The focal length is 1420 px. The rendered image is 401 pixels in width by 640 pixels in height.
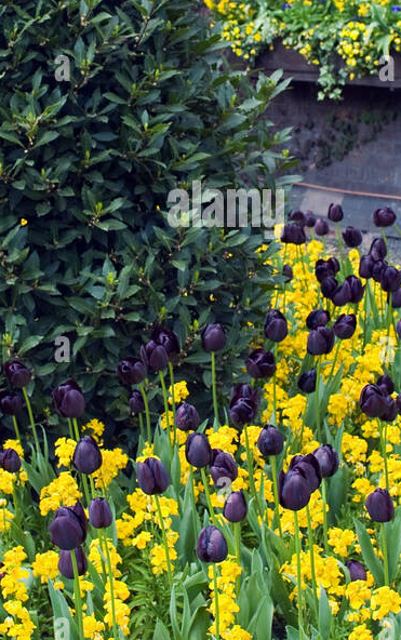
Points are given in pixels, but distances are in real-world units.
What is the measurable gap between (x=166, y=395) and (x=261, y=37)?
6.19 meters

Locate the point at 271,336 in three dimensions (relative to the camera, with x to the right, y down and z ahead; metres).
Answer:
(0.24, 0.06, 4.84)

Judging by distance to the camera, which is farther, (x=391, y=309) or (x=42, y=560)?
(x=391, y=309)

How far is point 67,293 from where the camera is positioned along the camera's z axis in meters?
5.08

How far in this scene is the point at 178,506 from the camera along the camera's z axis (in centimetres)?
420

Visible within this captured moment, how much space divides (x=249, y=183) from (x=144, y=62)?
70cm

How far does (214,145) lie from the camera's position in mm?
5282

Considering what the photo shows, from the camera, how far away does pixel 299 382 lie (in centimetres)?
486

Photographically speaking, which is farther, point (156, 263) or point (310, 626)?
point (156, 263)

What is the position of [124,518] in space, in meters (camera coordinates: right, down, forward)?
(-0.22, 0.59, 4.26)

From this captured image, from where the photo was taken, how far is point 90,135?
497 centimetres

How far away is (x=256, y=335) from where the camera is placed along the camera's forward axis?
550 centimetres

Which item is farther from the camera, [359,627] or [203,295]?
[203,295]

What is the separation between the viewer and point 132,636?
396 centimetres

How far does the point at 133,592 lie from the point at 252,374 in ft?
3.38

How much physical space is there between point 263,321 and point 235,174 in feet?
1.87

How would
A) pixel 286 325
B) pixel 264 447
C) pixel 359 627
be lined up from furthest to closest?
pixel 286 325 → pixel 264 447 → pixel 359 627

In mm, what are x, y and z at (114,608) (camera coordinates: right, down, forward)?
(-208, 692, 3450)

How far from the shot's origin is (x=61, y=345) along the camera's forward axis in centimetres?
496

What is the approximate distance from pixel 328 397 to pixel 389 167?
18.4 ft

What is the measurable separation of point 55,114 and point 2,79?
25 cm

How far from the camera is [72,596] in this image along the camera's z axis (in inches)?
148

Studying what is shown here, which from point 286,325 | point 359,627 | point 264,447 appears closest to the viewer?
point 359,627
